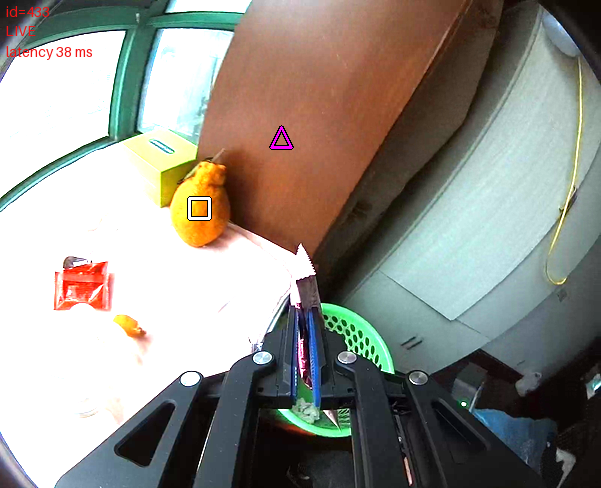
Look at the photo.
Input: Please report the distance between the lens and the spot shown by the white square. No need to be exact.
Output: 0.33 m
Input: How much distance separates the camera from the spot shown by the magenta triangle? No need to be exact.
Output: 0.32 m
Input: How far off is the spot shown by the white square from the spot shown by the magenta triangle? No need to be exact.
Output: 0.17 m
